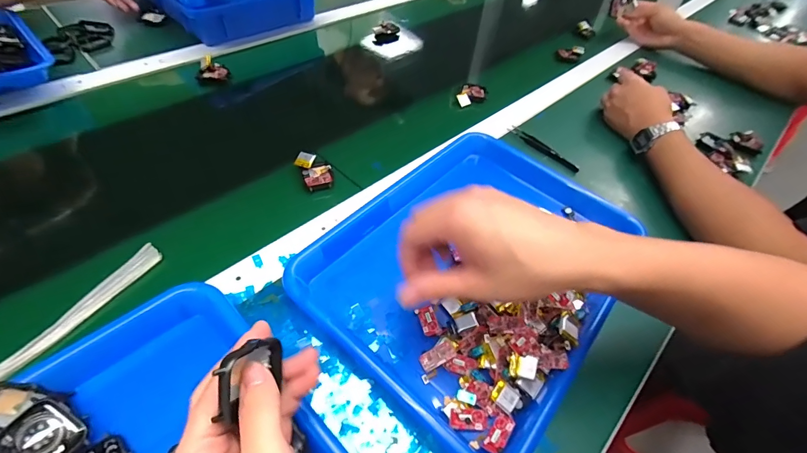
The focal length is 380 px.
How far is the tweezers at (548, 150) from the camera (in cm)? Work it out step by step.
Edge pixels: (512, 128), (578, 172)
Actual span across the line of sight ≈ 11.3 cm
Apparent span = √((578 - 512)² + (172 - 128)²) = 79 px
Distance = focal length · actual span / apparent span = 380 · 11.3 / 79 = 54.4 cm
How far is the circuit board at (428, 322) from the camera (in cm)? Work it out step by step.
Edge pixels: (423, 306), (435, 336)
Actual span across the line of sight ≈ 3.0 cm
Apparent span = √((435 - 423)² + (336 - 306)²) = 32 px
Distance = focal length · actual span / apparent span = 380 · 3.0 / 32 = 35.6 cm
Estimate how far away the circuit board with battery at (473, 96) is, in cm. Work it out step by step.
Edge pixels: (456, 96), (486, 96)
Actual span across the line of sight ≈ 5.0 cm
Apparent span = 486 - 456 = 30 px
Distance = focal length · actual span / apparent span = 380 · 5.0 / 30 = 63.3 cm
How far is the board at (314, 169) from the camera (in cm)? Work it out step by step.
Edge pixels: (303, 151), (323, 189)
Actual span across the line of sight ≈ 5.2 cm
Apparent span = √((323 - 303)² + (189 - 151)²) = 43 px
Distance = focal length · actual span / apparent span = 380 · 5.2 / 43 = 46.0 cm
